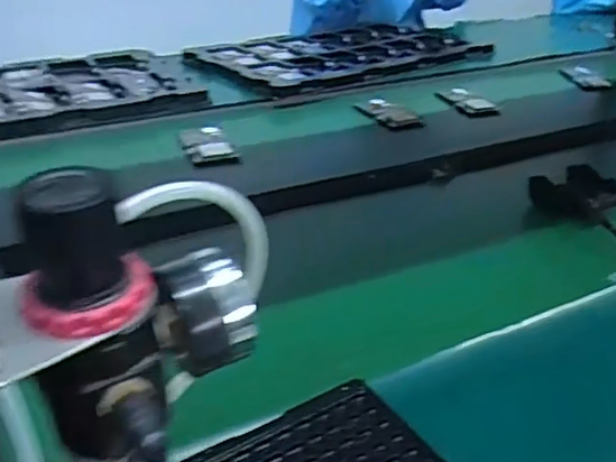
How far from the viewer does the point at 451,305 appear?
760 mm

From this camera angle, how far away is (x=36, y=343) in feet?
0.616

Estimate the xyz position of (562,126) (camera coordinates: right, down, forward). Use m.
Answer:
(0.473, -0.195, 1.246)

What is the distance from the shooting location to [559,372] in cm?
56.6

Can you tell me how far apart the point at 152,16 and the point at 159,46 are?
0.071m

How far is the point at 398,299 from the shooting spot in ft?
2.504

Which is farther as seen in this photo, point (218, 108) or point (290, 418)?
point (218, 108)

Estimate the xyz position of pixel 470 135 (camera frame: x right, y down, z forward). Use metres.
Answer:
(0.273, -0.161, 1.130)

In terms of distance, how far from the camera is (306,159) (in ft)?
3.265

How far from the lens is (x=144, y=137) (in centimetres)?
95.2

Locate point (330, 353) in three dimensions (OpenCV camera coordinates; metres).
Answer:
(0.024, 0.131, 0.723)

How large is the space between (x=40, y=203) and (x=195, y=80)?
1.004 metres

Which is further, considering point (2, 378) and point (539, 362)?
point (539, 362)

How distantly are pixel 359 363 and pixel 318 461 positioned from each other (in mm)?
316

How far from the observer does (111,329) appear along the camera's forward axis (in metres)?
0.192

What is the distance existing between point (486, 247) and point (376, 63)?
588mm

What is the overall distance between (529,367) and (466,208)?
1.036 ft

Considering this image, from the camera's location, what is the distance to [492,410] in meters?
0.549

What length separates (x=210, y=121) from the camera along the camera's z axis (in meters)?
1.000

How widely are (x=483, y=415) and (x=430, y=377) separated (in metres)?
0.052

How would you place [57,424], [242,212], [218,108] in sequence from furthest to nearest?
[218,108]
[242,212]
[57,424]

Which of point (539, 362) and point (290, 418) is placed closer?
point (290, 418)

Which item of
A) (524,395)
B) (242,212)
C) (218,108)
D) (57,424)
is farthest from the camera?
(218,108)
